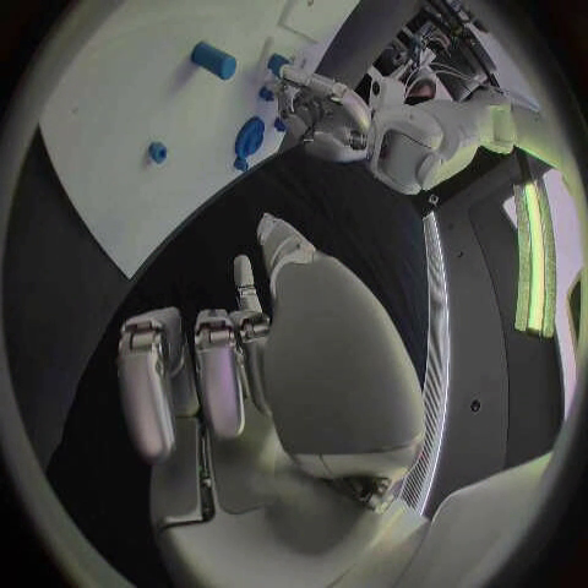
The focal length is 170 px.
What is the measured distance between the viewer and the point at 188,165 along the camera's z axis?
15.4 centimetres

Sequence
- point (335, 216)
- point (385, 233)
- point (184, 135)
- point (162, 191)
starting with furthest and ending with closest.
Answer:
point (385, 233)
point (335, 216)
point (162, 191)
point (184, 135)

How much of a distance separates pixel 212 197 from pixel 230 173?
0.162ft

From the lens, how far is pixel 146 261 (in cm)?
18.8

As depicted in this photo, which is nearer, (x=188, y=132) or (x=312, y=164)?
(x=188, y=132)

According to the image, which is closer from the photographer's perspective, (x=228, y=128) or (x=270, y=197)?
(x=228, y=128)

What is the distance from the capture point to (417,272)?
1.431m

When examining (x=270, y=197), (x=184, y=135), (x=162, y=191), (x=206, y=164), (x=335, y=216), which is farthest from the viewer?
(x=335, y=216)

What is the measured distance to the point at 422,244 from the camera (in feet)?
5.704

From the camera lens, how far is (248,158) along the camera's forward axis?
27.5 centimetres

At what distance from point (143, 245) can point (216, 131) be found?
15.1 cm

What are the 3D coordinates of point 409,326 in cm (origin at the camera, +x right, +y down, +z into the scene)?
(98.4, 21.5, 113.9)

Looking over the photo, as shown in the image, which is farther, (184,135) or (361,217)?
(361,217)

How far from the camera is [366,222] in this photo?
1156 mm

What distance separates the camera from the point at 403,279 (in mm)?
1241

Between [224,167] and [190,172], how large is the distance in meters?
0.080

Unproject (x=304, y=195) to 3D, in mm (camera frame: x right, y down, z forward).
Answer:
(82, -460, 895)

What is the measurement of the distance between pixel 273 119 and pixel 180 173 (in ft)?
0.648

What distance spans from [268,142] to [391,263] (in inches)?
49.40

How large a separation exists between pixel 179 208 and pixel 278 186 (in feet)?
2.379

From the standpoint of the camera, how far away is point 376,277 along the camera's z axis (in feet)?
3.455

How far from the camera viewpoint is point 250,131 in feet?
0.659

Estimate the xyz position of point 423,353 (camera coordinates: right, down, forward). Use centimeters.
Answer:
(121.5, 43.6, 117.9)
